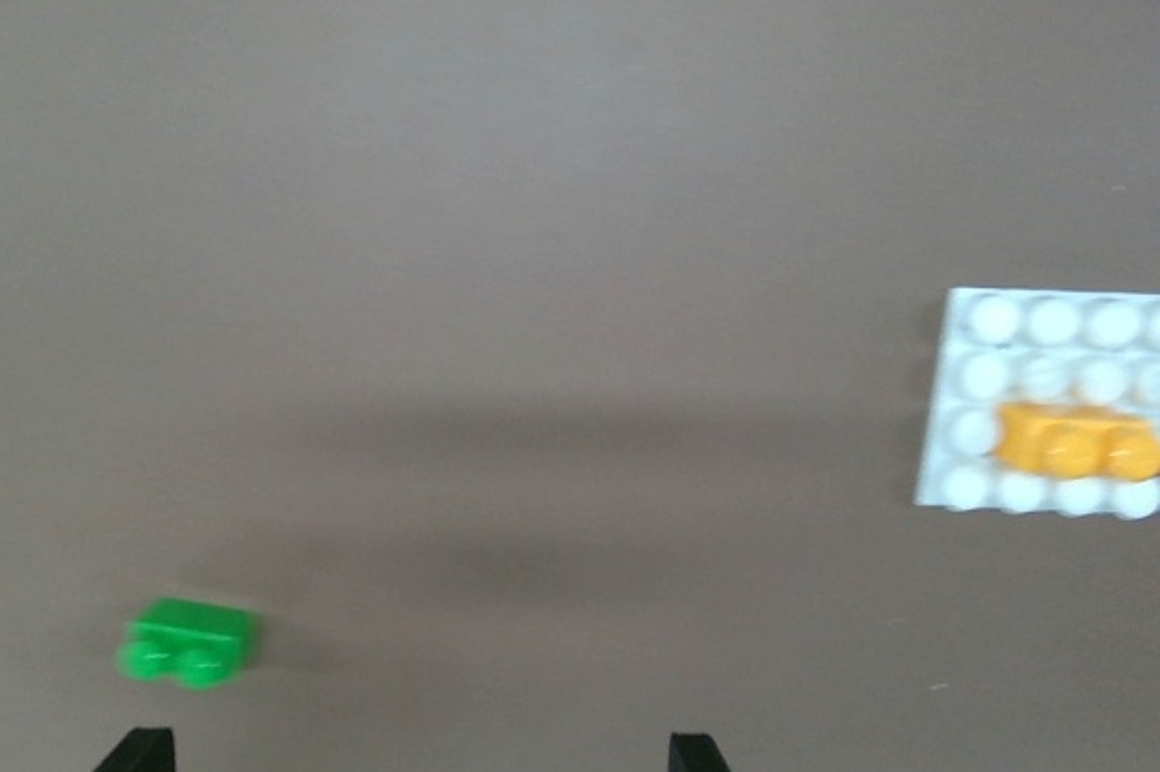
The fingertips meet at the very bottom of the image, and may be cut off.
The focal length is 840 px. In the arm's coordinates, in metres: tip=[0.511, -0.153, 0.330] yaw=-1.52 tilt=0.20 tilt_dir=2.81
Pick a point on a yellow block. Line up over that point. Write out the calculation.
Yellow block: pixel (1057, 441)
Spot straight below the gripper: (502, 385)
Gap right in the picture ≈ 0.289 m
Gap up in the picture ≈ -0.020 m
Picture right, in the arm's axes = (cos(yaw), sin(yaw)) = (cos(-1.52), sin(-1.52)) = (0.051, -0.999)
Picture up, in the arm's axes = (-sin(yaw), cos(yaw)) = (0.999, 0.051)
Move = gap right · picture right + gap up · picture up = 0.289 · (0.051, -0.999) + (-0.020) · (0.999, 0.051) = (-0.005, -0.290) m
Target = tip + move = (0.511, -0.153) + (-0.005, -0.290) = (0.506, -0.443) m
Distance to move = √((-0.005)² + (-0.290)²) = 0.290 m
Lined up before moving (within 0.02 m)? 0.290 ≥ 0.02, so no
